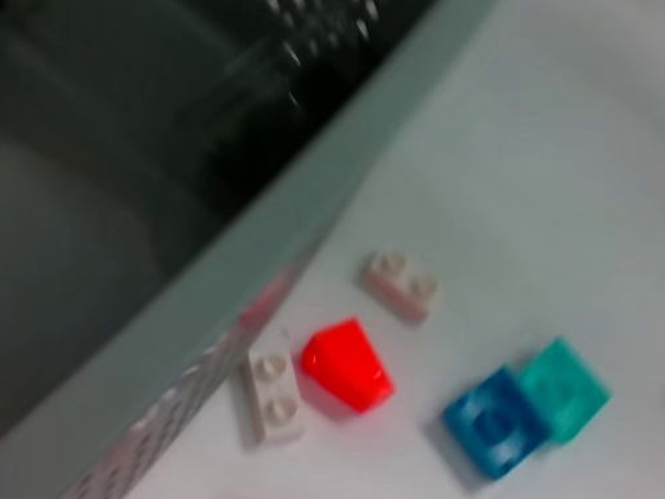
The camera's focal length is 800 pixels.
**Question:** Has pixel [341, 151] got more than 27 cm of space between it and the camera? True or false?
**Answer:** false

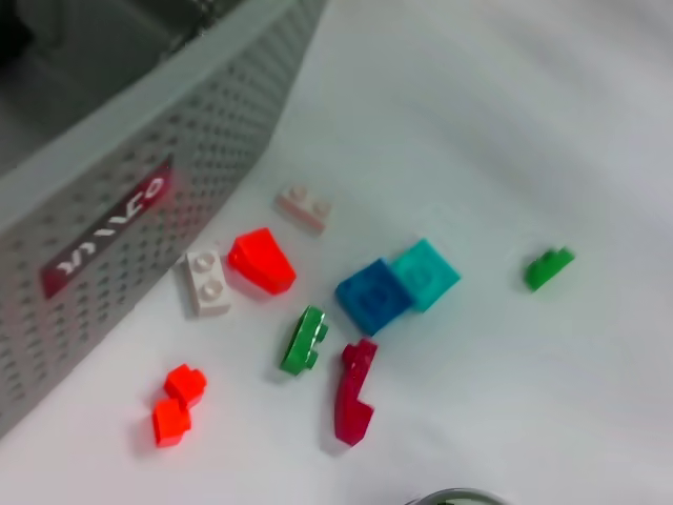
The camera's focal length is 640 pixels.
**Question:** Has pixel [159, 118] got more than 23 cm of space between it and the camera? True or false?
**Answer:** false

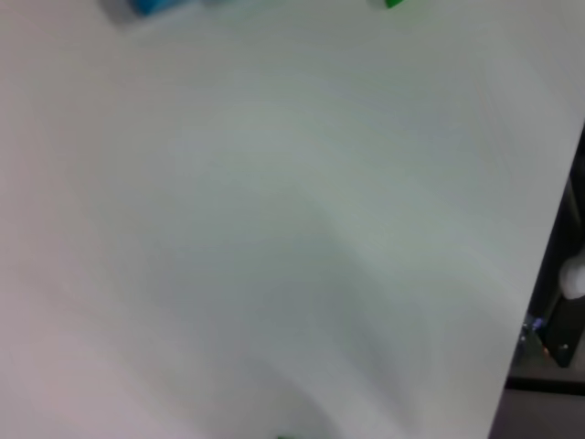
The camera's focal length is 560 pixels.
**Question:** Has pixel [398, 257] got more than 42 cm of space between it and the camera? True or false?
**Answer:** false

